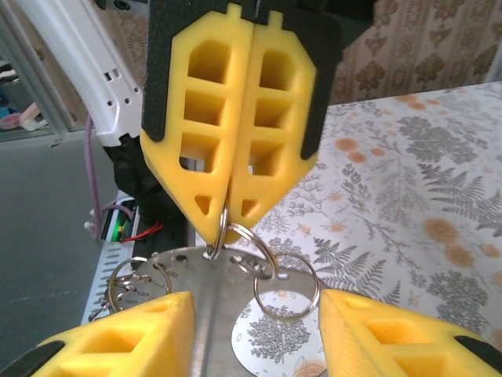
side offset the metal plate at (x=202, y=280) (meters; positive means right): -0.02
